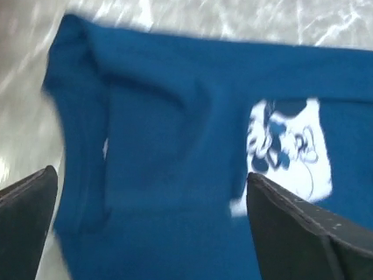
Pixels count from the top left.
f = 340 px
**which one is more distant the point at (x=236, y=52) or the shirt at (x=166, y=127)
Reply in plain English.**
Between the point at (x=236, y=52) and the shirt at (x=166, y=127), the one lying at greater depth is the point at (x=236, y=52).

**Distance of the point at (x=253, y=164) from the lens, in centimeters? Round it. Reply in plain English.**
Seen from the camera, the point at (x=253, y=164) lies at a depth of 42cm.

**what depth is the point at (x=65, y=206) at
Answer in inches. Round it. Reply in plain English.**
From where the picture was taken, the point at (x=65, y=206) is about 12in away.

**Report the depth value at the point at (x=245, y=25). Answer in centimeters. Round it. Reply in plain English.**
Looking through the camera, the point at (x=245, y=25) is about 47cm away.

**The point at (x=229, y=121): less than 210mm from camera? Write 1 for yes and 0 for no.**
0

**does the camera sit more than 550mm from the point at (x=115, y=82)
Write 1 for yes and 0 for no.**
0

